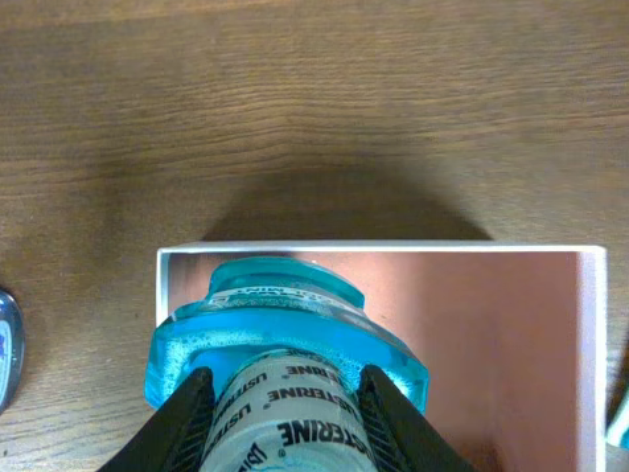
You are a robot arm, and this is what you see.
**Can you tell if the spot at column 613, row 64 is more than 60 cm away from the camera? (Y/N)**
N

**Give me the direct distance from the spot at column 188, row 187 to the spot at column 391, row 310. (in cm) Just the number.**
15.1

**For this image, determine the depth of the spot at column 439, row 282. (in cm) Just the number.**
27.7

**Estimate depth: the spot at column 391, row 310. (in cm) Just the number.**
27.6

**how far is it the spot at column 439, row 282 to the spot at column 79, row 45
(in cm) Just the number.**
27.3

**Is the spot at column 79, row 45 more distant from the camera than 10 cm? (Y/N)**
Y

